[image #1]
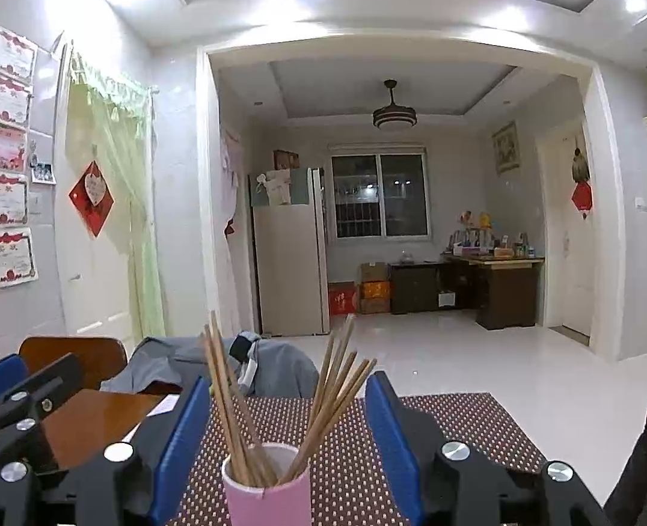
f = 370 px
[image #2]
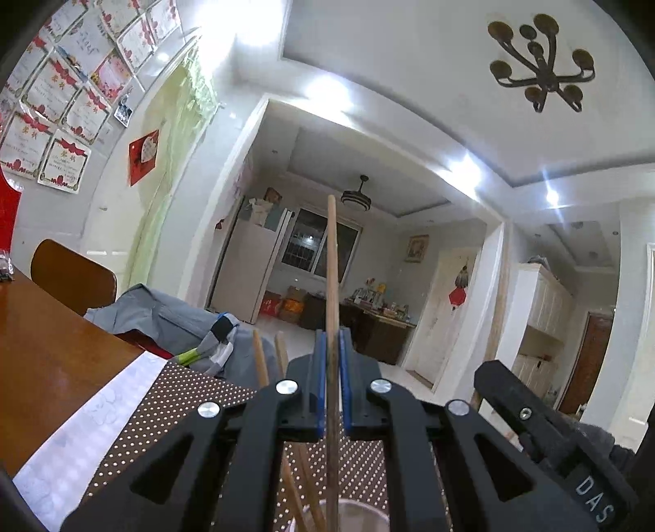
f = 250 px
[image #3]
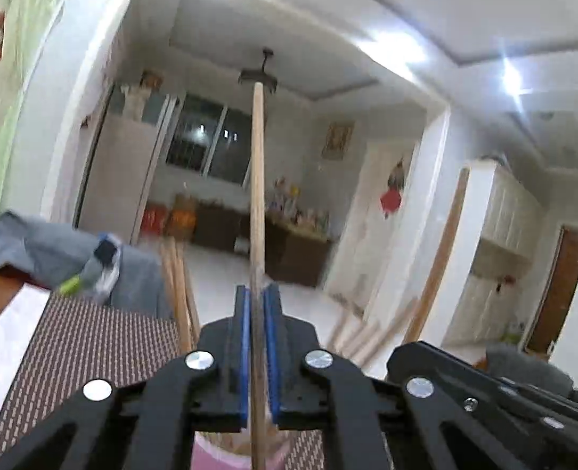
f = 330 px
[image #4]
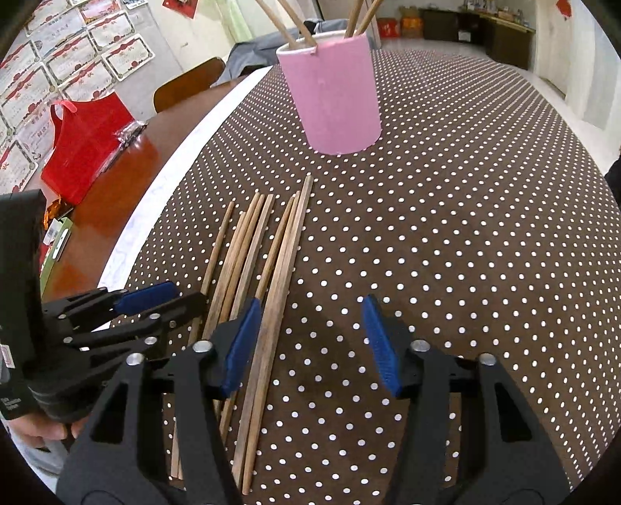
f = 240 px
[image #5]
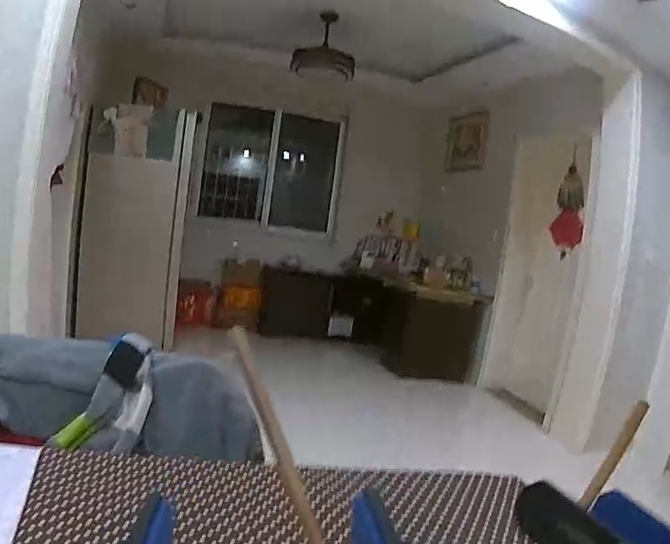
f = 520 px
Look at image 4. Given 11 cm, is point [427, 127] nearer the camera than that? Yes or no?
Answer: no
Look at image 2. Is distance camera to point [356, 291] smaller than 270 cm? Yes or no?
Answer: no
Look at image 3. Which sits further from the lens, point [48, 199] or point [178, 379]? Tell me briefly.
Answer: Depth comparison of point [178, 379] and point [48, 199]: the farther is point [48, 199].
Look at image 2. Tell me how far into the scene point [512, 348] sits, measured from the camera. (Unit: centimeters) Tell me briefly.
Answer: Looking through the camera, point [512, 348] is about 240 cm away.
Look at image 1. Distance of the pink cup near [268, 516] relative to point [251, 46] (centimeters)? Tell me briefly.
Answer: Measured point to point, point [251, 46] and the pink cup near [268, 516] are 264 cm apart.
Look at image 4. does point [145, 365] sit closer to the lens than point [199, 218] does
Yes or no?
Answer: yes
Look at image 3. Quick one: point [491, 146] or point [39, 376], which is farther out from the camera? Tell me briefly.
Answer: Given point [39, 376] and point [491, 146], the farther one from the lens is point [491, 146].
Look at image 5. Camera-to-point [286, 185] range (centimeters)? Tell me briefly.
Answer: The estimated depth of point [286, 185] from the camera is 480 cm.
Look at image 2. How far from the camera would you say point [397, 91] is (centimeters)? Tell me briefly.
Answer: Point [397, 91] is at a depth of 164 cm.
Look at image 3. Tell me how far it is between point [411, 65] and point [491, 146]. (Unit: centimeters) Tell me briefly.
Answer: The distance separating point [411, 65] and point [491, 146] is roughly 153 cm.
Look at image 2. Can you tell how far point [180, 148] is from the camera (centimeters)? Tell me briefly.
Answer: The camera is separated from point [180, 148] by 153 cm.
